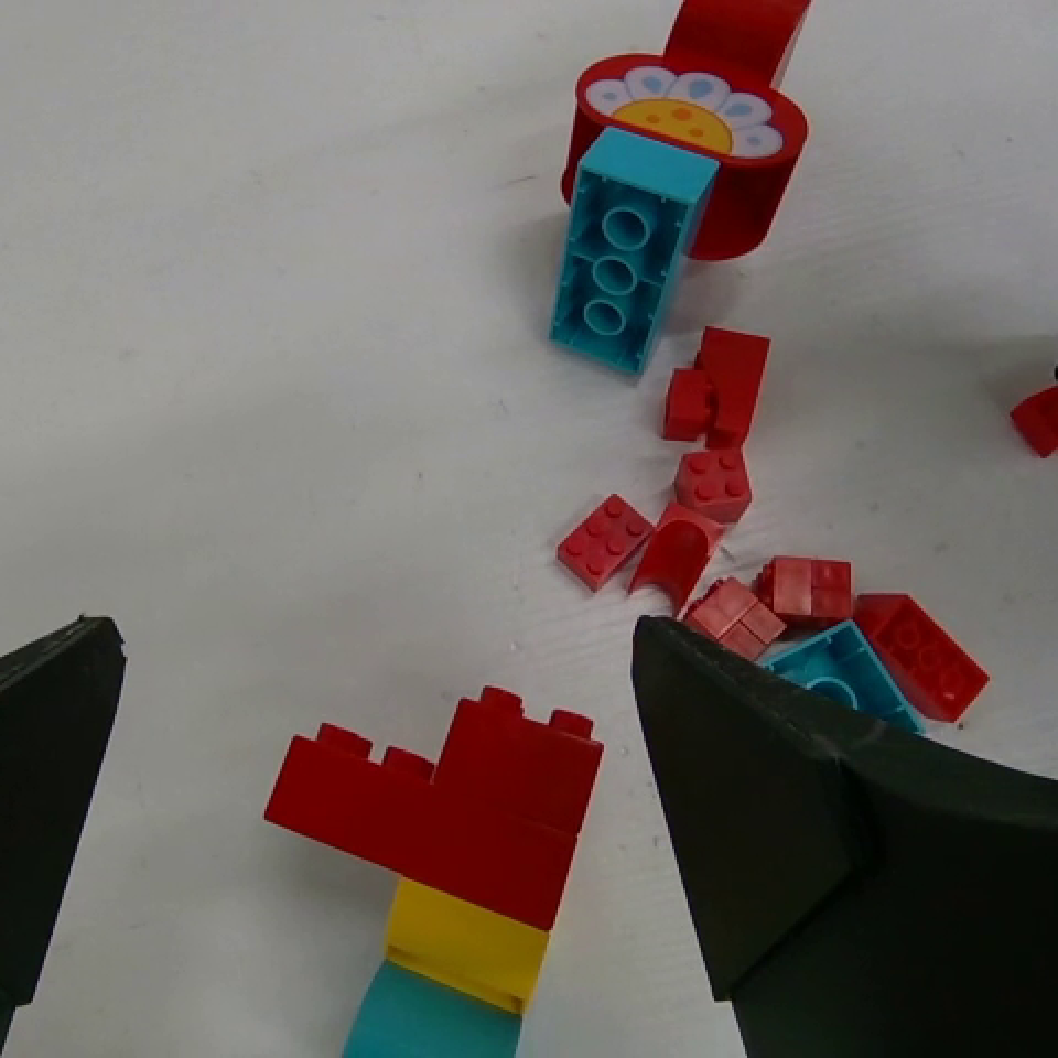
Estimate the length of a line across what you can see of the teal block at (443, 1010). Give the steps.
True size ~ 2.9 cm
Endpoints: (360, 1010), (503, 1010)
Size in pixels = 503 - 360 = 143 px
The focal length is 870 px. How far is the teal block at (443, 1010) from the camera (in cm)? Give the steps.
Distance from the camera = focal length * true size / size in pixels = 870 * 2.9 / 143 = 17.6 cm
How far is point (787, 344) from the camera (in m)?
0.263
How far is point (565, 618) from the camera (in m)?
0.248
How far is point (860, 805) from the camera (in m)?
0.076
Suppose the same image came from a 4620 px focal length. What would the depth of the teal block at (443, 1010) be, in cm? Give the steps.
Distance from the camera = focal length * true size / size in pixels = 4620 * 2.9 / 143 = 93.7 cm
